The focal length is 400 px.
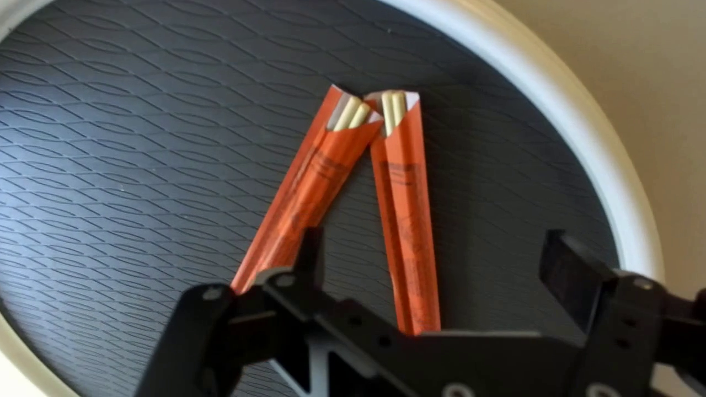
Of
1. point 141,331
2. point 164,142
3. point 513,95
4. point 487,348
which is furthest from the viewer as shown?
point 141,331

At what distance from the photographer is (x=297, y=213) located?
0.21 metres

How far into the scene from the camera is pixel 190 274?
255mm

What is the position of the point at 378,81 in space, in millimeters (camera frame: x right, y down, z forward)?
(10, -53, 180)

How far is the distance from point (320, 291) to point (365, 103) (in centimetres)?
9.8

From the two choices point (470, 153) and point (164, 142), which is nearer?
point (470, 153)

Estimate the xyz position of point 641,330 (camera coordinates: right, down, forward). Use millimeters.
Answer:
(63, 29, 89)

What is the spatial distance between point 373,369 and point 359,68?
5.35 inches

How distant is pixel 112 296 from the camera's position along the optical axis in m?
0.28

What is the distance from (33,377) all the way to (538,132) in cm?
39.8

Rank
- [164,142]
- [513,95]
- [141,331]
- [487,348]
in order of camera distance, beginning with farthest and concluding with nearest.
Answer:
[141,331], [164,142], [513,95], [487,348]

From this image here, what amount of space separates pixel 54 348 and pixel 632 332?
1.253 ft

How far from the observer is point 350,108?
0.595 ft

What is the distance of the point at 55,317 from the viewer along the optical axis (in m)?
0.30

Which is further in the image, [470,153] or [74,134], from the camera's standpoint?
[74,134]

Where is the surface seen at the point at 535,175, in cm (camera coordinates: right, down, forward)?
(8.3, -1.1, 18.8)

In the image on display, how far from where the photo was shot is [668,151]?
0.623 feet

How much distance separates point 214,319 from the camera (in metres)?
0.10

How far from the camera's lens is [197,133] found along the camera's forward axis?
208 mm

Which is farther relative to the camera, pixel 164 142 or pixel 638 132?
pixel 164 142

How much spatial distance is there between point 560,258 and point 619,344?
65 mm

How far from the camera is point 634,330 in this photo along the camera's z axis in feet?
0.29

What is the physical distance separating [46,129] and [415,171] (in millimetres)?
203
